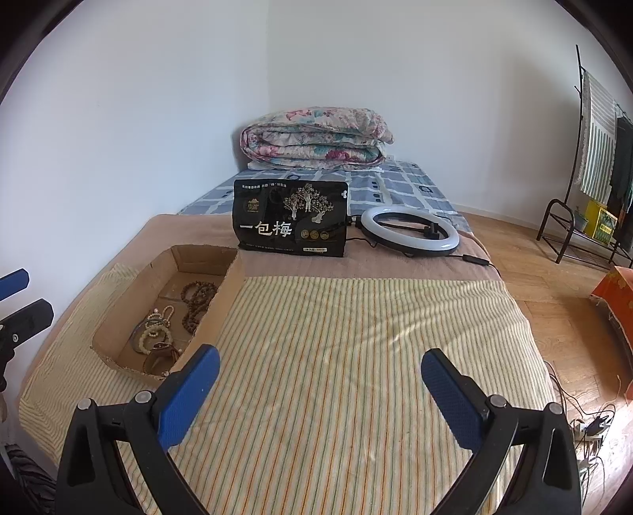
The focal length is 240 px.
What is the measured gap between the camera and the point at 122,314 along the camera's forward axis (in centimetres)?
29.5

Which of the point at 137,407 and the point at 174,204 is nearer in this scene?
the point at 137,407

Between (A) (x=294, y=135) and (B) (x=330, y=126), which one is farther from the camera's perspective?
(A) (x=294, y=135)

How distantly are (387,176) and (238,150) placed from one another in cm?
79.1

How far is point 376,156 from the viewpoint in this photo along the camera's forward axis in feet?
3.48

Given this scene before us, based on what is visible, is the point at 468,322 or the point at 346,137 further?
the point at 346,137

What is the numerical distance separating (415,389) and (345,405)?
0.09 metres

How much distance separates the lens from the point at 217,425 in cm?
22.4

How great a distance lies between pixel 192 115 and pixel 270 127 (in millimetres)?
402

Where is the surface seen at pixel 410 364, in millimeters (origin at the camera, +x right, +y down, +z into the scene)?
(121, 117, 291)

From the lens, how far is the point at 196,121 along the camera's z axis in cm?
75.0

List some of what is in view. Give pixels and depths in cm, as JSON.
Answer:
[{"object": "box", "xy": [118, 317], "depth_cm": 28.7}]

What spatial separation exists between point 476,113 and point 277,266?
5.628ft

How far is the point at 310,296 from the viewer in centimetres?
39.4

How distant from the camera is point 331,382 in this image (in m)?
0.28

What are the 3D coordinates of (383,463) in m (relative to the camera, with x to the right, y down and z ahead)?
(0.069, 0.197, 0.194)

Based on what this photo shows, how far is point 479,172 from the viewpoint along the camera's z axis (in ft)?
4.50

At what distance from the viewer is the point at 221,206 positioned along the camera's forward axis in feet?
2.52
